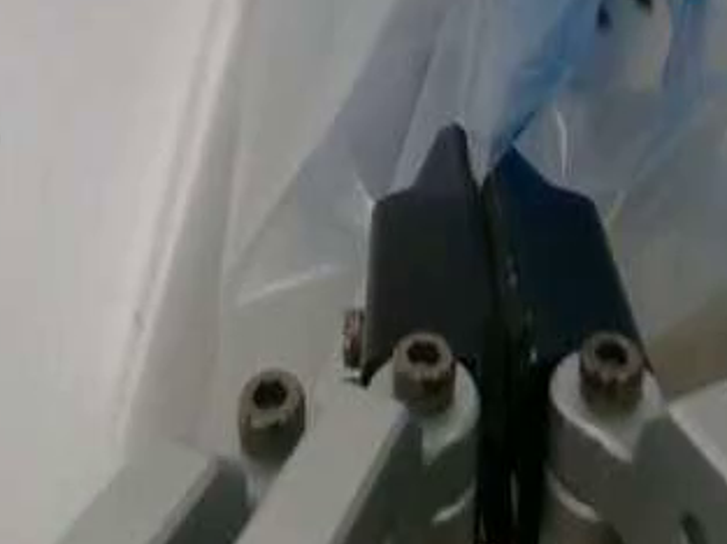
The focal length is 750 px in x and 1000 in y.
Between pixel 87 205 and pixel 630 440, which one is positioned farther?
pixel 87 205

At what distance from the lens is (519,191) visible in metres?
0.118

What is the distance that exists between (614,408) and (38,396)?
18.7cm

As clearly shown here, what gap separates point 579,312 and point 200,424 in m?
0.165

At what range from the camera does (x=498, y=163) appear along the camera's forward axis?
0.126m

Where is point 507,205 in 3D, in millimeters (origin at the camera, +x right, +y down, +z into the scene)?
(22, -8, 115)

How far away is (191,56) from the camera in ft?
0.727

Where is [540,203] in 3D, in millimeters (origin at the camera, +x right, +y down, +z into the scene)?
(28, -8, 116)

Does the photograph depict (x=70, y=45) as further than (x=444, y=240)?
Yes

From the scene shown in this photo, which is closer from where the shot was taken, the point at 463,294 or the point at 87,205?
the point at 463,294

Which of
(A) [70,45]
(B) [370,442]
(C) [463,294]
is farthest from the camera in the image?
(A) [70,45]

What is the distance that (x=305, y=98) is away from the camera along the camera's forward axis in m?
0.226

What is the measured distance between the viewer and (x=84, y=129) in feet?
0.713

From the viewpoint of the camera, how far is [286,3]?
0.221 metres

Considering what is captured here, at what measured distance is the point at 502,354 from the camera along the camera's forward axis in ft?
0.323

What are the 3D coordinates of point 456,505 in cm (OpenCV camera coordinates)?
(1.1, 2.0, 9.0)

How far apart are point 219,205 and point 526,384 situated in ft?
0.487

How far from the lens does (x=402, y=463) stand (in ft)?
0.259

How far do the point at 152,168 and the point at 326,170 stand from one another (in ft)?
0.169

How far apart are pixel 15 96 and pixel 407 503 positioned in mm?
171

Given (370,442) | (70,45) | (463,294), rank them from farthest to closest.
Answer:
(70,45), (463,294), (370,442)

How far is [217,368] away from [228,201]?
1.56 inches

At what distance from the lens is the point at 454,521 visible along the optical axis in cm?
9.0
